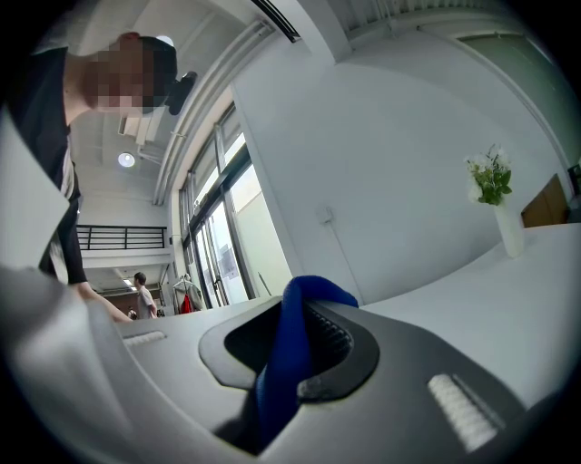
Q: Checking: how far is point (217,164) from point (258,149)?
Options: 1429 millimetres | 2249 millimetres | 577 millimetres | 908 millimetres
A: 1429 millimetres
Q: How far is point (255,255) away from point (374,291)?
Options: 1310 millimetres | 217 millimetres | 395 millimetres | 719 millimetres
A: 1310 millimetres
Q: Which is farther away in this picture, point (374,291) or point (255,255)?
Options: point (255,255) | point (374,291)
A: point (255,255)
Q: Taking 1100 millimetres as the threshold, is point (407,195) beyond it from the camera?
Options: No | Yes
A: No
